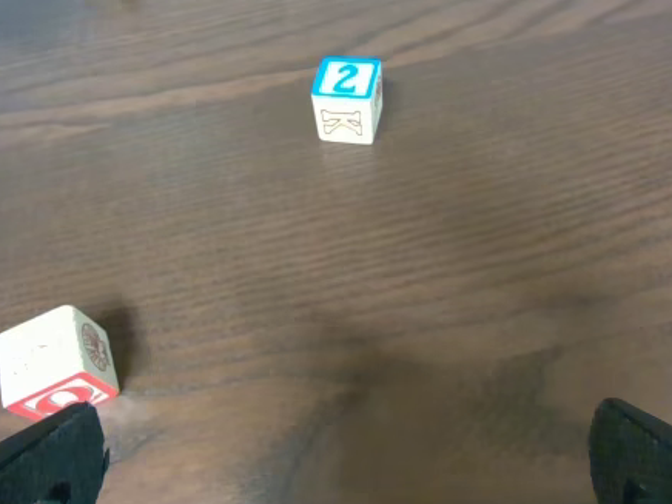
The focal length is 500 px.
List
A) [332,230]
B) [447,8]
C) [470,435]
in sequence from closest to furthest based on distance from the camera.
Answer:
[470,435], [332,230], [447,8]

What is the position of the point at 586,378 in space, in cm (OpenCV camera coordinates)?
(9.3, 4.7, 18.4)

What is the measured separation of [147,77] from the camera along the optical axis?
307 mm

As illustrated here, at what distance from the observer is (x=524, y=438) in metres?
0.18

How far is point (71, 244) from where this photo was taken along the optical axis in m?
0.24

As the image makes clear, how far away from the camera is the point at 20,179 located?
0.27 meters

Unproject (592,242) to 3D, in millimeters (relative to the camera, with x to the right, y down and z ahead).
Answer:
(110, -4, 213)

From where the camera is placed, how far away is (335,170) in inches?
9.87

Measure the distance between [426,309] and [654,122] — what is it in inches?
6.04

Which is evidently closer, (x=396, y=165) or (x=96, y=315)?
(x=96, y=315)

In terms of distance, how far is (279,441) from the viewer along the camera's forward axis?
185mm

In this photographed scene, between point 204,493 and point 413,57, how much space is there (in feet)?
0.81

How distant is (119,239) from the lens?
0.797 feet

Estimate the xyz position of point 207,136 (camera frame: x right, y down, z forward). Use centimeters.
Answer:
(-7.0, -6.3, 27.4)

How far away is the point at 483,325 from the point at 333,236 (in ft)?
0.25

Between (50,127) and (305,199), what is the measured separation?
168mm

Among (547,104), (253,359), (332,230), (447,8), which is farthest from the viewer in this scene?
(447,8)

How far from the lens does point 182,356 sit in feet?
0.68

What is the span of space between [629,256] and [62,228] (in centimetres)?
26.5

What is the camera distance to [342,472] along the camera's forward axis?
17.7cm

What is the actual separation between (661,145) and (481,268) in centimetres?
11.3

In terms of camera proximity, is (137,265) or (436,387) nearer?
(436,387)

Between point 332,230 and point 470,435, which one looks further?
point 332,230
